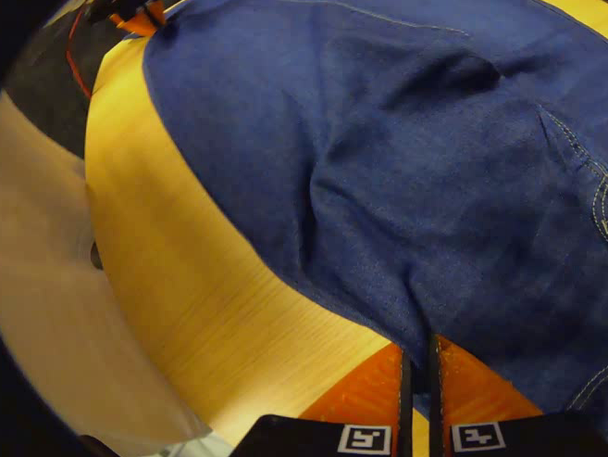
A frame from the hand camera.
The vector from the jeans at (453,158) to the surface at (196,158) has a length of 19 centimetres.
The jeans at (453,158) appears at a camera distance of 15 centimetres.
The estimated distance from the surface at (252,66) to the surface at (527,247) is 26 centimetres.
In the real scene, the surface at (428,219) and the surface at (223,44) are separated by 29 centimetres, point to point.
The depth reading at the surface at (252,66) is 23 centimetres.
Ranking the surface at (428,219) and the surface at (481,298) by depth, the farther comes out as the surface at (428,219).
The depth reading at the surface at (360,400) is 9 centimetres.
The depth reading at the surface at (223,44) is 25 centimetres.
